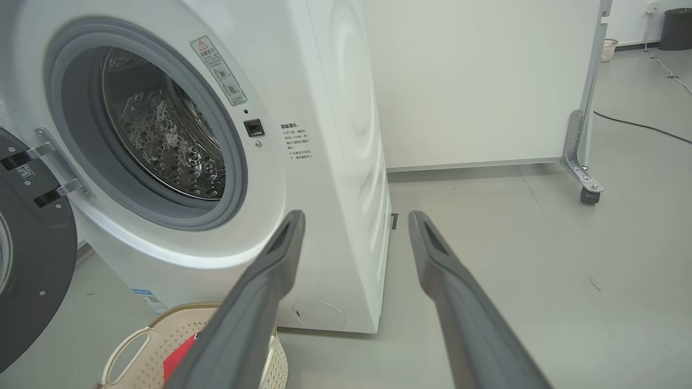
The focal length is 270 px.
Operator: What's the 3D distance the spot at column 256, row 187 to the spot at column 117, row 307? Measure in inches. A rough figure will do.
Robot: 32 in
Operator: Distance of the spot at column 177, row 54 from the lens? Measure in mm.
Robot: 316 mm
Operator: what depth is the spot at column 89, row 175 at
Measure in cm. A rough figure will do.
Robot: 47 cm
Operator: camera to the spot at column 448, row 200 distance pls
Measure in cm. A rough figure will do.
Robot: 94 cm
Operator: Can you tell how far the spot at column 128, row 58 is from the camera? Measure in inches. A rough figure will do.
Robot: 18 in
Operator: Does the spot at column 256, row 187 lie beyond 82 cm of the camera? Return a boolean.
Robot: false
